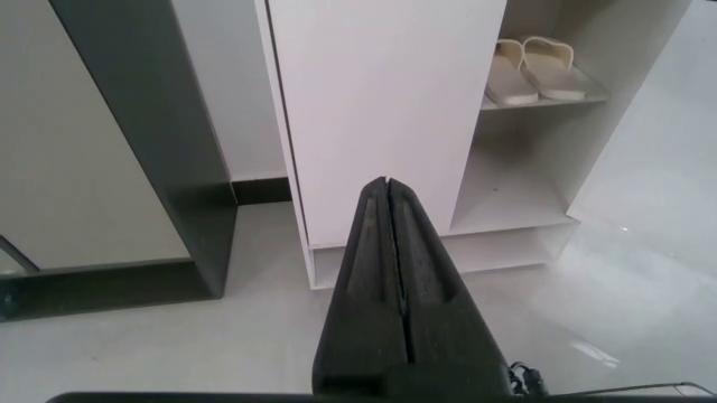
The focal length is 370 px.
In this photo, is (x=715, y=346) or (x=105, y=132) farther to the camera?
(x=715, y=346)

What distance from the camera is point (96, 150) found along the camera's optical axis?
45.4 cm

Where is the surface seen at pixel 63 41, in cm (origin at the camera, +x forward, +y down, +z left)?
(36.5, -16.6, 29.7)

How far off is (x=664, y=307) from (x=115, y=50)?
39.65 inches

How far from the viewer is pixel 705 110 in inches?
18.30

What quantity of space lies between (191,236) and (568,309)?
71.0cm

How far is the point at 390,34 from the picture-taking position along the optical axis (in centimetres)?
39.2

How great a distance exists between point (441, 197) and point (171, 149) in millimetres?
425

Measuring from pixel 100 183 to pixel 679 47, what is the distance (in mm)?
763

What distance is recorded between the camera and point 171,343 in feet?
2.207

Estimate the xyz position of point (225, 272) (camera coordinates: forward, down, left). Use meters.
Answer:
(0.749, 0.137, 0.270)

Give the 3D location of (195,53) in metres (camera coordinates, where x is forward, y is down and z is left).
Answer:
(0.648, -0.274, 0.289)

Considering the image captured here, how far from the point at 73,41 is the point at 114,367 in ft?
1.828

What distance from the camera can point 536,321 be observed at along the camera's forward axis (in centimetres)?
68.9

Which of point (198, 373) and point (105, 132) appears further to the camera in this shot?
point (198, 373)

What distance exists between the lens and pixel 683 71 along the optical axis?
0.456m

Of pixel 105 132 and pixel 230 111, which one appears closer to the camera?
pixel 105 132

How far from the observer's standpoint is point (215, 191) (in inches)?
29.06

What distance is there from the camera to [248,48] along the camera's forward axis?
0.652 meters

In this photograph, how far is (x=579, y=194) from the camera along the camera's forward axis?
630mm

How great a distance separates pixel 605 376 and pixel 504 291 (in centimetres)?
21.1
